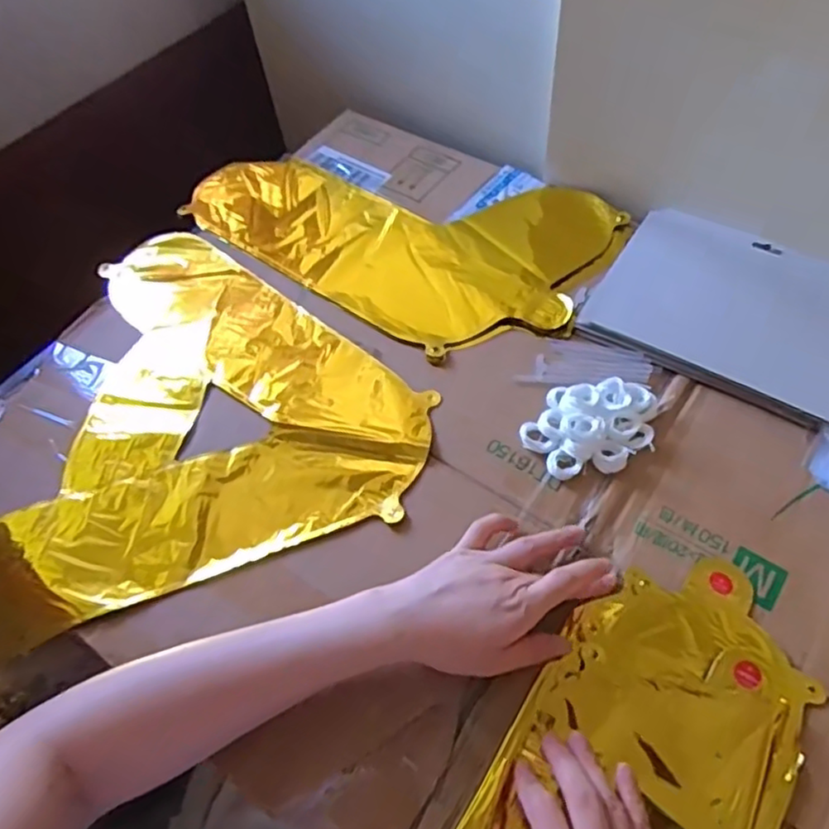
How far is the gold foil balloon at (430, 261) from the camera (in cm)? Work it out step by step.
Edge pixels: (179, 208), (615, 255)
Physical size ~ 42.9 cm
Apparent size = sqrt((615 - 179)**2 + (255 - 208)**2) = 439 px
Focal length ~ 660 px
Distance = focal length * physical size / apparent size = 660 * 42.9 / 439 = 64.5 cm
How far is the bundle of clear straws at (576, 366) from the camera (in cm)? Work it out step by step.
Edge pixels: (517, 376), (651, 375)
Physical size ~ 10.9 cm
Apparent size = sqrt((651 - 517)**2 + (376 - 375)**2) = 134 px
Distance = focal length * physical size / apparent size = 660 * 10.9 / 134 = 53.7 cm
